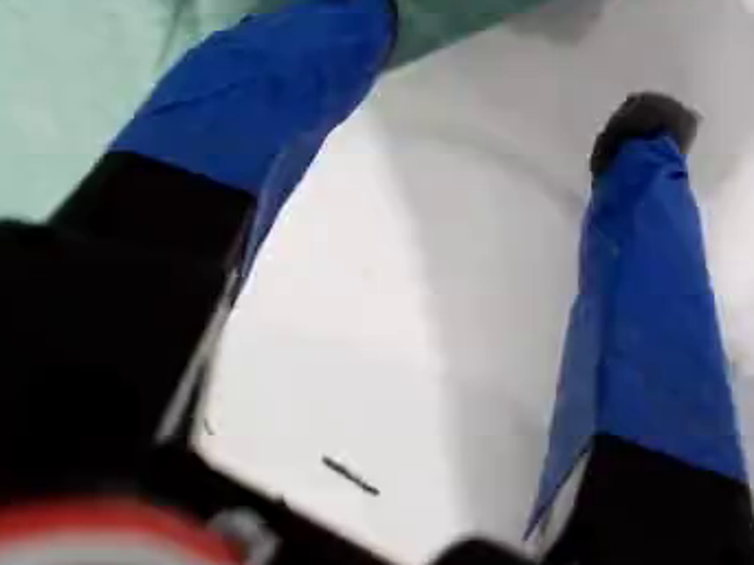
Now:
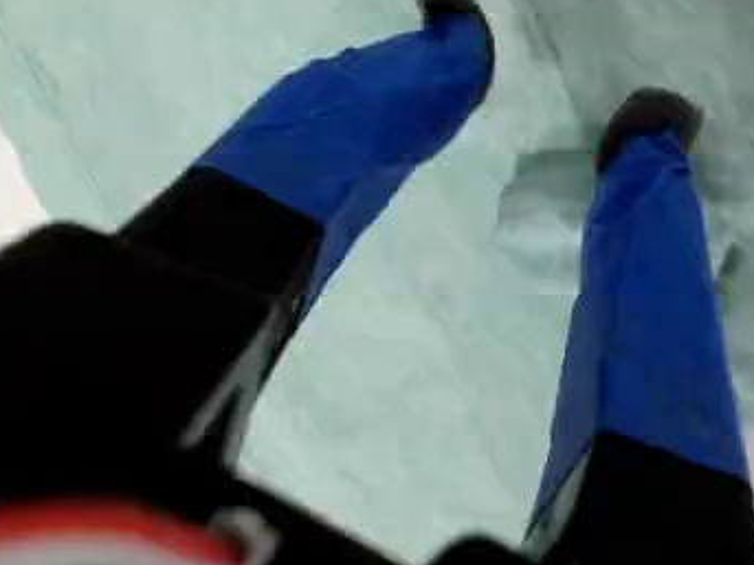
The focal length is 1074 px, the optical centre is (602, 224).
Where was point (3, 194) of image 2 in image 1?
out of view
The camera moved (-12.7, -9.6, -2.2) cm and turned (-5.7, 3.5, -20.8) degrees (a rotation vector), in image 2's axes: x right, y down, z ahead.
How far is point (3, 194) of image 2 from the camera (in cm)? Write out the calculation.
Match in image 1: out of view, so can't triangulate
Depth ≈ 45.4 cm
